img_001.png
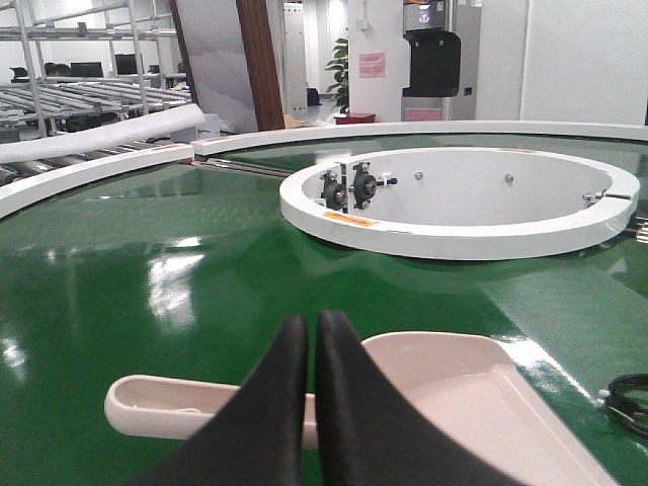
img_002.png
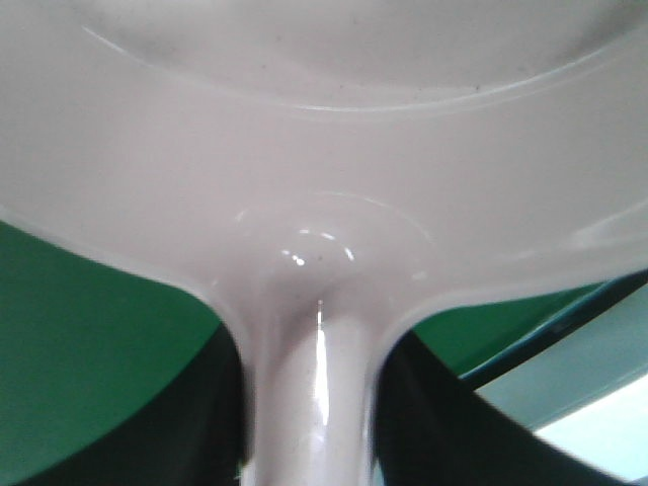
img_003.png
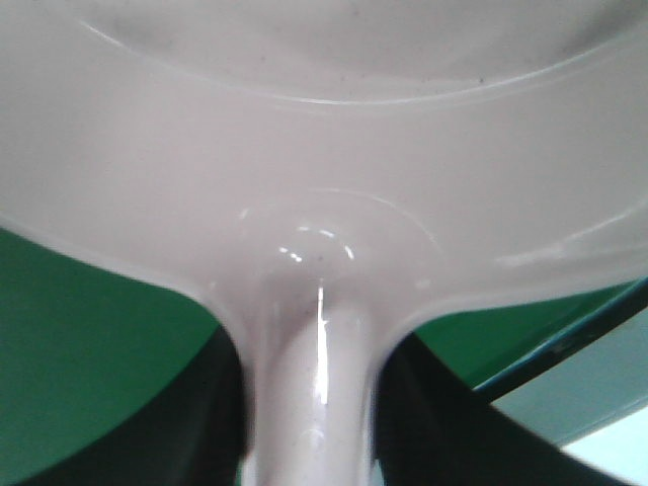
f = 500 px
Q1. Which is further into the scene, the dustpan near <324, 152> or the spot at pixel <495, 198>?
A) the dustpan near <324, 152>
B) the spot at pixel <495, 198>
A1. A)

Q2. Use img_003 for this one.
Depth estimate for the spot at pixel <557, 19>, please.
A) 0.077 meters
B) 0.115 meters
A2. B)

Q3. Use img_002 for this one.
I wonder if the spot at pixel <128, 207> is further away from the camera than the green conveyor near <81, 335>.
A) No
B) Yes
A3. A)

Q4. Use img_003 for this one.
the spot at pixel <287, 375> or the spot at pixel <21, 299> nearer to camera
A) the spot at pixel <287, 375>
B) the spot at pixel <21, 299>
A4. A)

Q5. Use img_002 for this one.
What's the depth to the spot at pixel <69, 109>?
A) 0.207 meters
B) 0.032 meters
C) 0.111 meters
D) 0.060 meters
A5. C)

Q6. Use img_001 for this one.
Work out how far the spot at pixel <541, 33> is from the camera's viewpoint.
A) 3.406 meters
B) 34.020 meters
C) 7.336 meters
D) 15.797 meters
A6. A)

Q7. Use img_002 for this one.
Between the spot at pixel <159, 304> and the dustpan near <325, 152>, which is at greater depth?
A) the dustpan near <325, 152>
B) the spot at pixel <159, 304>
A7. B)

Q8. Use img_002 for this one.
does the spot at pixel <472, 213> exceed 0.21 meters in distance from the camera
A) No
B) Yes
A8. A)

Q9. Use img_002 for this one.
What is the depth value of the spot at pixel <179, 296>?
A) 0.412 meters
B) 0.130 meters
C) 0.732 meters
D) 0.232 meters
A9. D)

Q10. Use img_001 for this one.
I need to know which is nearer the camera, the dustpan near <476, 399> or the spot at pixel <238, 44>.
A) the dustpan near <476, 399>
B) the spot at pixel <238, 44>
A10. A)

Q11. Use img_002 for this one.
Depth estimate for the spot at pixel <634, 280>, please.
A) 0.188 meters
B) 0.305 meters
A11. A)

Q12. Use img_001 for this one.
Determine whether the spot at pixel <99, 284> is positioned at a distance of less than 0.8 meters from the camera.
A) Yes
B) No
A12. A)

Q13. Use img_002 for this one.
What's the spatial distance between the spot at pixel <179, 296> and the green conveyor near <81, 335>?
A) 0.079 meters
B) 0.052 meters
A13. A)

